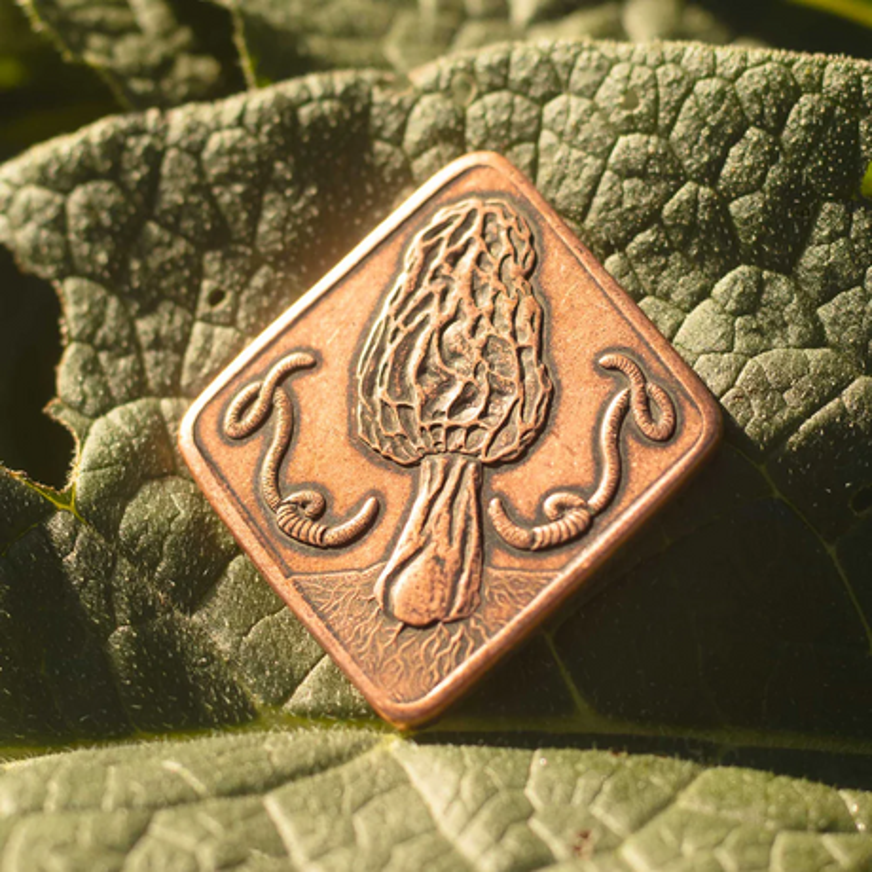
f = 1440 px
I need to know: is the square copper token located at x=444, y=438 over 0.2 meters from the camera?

No

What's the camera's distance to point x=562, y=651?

10.1 centimeters

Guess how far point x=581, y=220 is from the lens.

10.8 centimeters

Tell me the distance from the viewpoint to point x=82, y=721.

10.2 centimeters

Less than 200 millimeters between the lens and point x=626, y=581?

Yes

